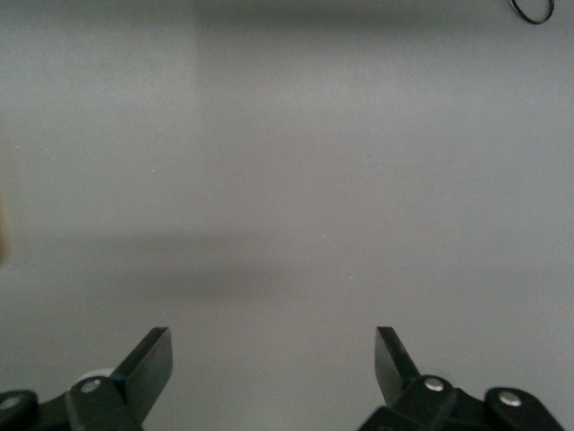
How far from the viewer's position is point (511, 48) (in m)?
0.51

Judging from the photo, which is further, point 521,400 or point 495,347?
point 495,347

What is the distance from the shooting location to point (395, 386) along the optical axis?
119 mm

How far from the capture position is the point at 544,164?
0.55 metres

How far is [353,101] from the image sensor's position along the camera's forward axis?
52.2cm

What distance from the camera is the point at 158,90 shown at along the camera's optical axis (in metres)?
0.51

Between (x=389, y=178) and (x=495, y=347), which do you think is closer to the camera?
(x=389, y=178)

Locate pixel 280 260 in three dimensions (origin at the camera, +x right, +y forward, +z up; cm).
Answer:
(-1.5, 57.8, -7.3)

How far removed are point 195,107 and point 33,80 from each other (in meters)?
0.24

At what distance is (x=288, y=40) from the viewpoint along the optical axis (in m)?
0.50

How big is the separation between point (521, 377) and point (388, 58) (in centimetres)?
61.9

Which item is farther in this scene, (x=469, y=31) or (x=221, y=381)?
(x=221, y=381)

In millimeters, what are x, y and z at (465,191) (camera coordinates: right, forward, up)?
(285, 558, 41)

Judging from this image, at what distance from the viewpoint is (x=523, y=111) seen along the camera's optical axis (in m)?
0.53

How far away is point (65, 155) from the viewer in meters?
0.53

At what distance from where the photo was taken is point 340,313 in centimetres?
60.3

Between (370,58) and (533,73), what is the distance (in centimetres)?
24.8

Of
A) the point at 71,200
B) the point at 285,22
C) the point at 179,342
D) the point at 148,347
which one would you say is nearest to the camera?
the point at 148,347

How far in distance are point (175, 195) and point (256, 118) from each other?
176mm

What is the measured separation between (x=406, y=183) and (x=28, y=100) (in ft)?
1.93

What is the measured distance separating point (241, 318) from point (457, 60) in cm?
53.4

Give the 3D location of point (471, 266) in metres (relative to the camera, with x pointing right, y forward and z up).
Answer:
(0.310, 0.588, -0.084)

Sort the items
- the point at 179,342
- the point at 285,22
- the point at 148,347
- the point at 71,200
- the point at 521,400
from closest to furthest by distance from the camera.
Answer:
the point at 521,400
the point at 148,347
the point at 285,22
the point at 71,200
the point at 179,342
